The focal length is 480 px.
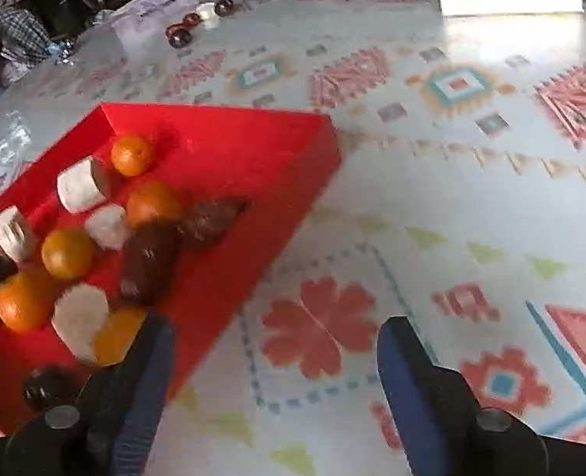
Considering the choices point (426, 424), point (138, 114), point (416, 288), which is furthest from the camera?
point (138, 114)

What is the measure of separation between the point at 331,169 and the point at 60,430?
226 millimetres

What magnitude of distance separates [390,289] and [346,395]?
0.178ft

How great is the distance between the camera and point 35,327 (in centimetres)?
24.4

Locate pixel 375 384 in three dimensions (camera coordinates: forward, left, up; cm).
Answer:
(18.2, -3.3, -5.9)

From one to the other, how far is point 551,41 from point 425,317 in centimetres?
27.5

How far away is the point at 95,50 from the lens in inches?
26.79

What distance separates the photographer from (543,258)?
0.642ft

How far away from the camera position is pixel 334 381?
0.616 feet

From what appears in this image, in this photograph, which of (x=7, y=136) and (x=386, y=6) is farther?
(x=7, y=136)

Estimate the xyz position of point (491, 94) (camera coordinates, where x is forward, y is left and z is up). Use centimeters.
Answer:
(29.2, -13.6, 9.5)

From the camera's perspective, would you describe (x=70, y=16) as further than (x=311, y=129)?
Yes

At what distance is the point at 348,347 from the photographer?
19.7 cm

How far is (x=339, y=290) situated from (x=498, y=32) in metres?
0.285

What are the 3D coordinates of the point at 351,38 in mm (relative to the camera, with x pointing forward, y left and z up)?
(414, -56, 185)

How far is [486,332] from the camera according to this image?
0.597 ft

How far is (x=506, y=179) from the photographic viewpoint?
236 millimetres

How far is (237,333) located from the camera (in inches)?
8.60

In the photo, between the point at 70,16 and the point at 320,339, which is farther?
the point at 70,16

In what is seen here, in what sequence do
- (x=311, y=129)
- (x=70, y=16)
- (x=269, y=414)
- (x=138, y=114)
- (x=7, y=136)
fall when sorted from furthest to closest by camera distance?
(x=70, y=16) → (x=7, y=136) → (x=138, y=114) → (x=311, y=129) → (x=269, y=414)

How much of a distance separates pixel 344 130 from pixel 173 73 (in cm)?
25.7

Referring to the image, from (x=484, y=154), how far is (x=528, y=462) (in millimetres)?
219

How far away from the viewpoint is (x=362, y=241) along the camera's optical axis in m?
0.237
